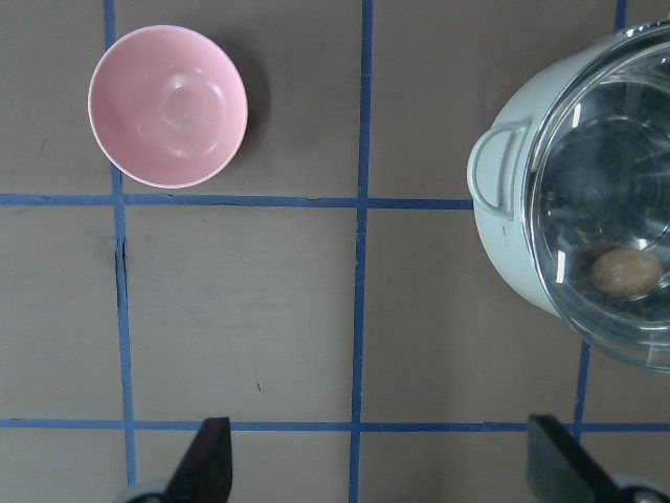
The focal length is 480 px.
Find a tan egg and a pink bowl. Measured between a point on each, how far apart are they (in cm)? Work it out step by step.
Tan egg: at (625, 269), depth ≈ 42.3 cm
Pink bowl: at (168, 105), depth ≈ 45.7 cm
Difference across the image ≈ 44.0 cm
Depth difference = 45.7 − 42.3 = 3.4 cm
Distance = √(difference across the image² + depth difference²) = √(44.0² + 3.4²) = 44.1 cm
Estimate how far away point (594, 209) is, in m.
0.451
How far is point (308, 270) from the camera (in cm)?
49.1
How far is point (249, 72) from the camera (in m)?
0.461
